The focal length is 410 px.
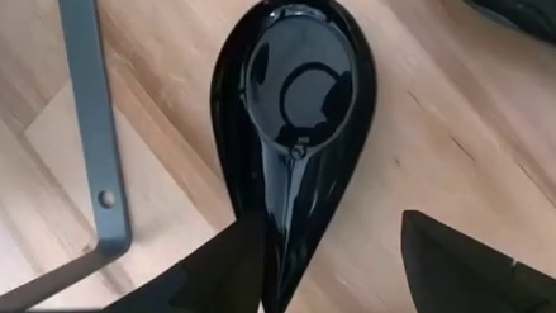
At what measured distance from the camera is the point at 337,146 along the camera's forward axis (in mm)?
113

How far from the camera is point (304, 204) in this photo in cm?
11.5

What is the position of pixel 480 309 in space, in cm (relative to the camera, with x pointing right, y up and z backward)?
(3.4, -2.6, -6.7)

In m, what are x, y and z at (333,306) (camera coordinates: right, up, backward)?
(0.019, -0.051, -0.140)

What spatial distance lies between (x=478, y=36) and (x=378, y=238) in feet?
0.225

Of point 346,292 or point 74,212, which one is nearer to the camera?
point 346,292

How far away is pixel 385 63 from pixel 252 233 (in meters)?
0.069

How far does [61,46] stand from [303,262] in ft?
0.404

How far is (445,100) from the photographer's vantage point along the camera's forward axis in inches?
4.73

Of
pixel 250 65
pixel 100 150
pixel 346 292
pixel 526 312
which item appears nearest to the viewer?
pixel 526 312

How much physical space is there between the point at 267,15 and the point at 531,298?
9.3 centimetres

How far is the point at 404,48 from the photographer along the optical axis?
0.400 feet

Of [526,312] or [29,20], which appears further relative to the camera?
[29,20]

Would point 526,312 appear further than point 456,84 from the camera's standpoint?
No

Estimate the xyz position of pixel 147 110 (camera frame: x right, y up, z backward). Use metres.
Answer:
(-0.047, 0.017, -0.152)

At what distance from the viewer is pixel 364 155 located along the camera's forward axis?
13.0 cm

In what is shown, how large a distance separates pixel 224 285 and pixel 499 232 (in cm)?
9.1

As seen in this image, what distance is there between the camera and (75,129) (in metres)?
0.163

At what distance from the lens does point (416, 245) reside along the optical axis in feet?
0.307

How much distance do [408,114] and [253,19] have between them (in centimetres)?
5.4

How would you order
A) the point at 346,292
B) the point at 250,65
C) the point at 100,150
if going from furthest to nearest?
the point at 100,150, the point at 346,292, the point at 250,65

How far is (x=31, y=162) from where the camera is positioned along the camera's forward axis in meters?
0.172

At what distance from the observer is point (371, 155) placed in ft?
0.424
